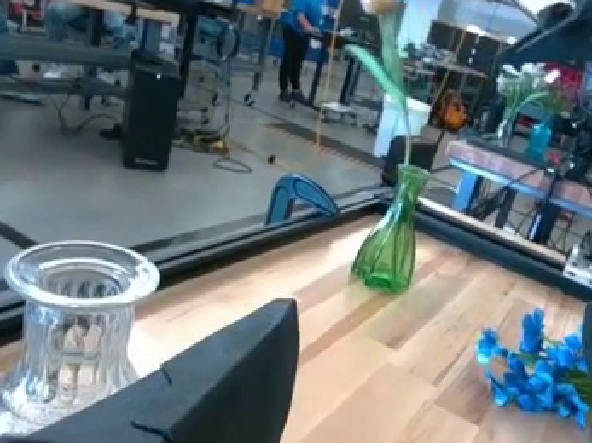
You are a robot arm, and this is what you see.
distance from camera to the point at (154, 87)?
Somewhere near 351 centimetres.

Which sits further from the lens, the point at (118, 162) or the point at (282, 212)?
The point at (118, 162) sits farther back.

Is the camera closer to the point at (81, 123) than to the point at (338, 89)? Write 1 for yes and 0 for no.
1

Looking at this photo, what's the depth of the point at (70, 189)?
Depth: 301 centimetres.

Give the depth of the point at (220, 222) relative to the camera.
303 centimetres, roughly.

